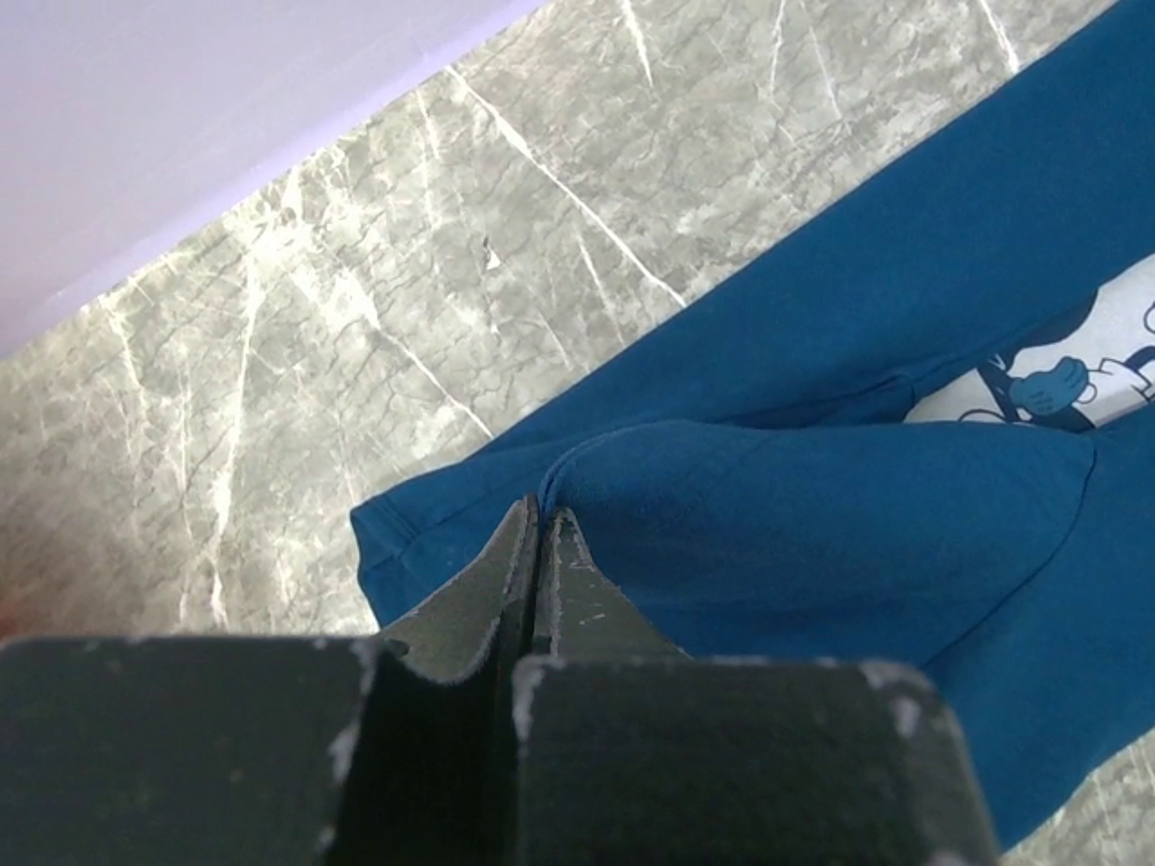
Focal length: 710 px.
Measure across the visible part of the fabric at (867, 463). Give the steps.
Physical size ≈ 22.9 cm
Edges: (740, 272), (1077, 780)
Size in pixels = √((1077 − 740)² + (780 − 272)²) = 610 px
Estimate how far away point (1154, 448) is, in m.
0.270
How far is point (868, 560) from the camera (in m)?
0.250
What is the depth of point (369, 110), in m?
0.324
